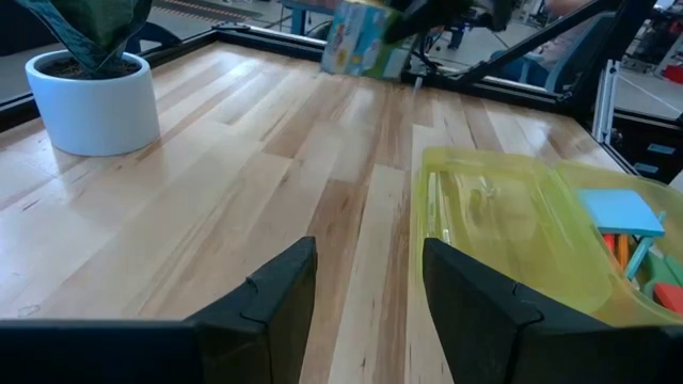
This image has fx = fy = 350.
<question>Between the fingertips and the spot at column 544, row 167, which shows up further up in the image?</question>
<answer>The spot at column 544, row 167.</answer>
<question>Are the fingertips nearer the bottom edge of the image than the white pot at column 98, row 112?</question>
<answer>Yes.</answer>
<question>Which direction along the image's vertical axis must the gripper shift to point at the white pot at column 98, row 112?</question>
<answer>Up.</answer>
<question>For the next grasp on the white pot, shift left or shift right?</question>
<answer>Left.</answer>
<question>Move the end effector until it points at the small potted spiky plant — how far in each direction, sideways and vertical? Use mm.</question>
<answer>Left by 241 mm, then up by 48 mm.</answer>
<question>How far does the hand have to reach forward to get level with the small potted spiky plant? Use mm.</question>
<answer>228 mm.</answer>
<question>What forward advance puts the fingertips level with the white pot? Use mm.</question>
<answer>215 mm.</answer>
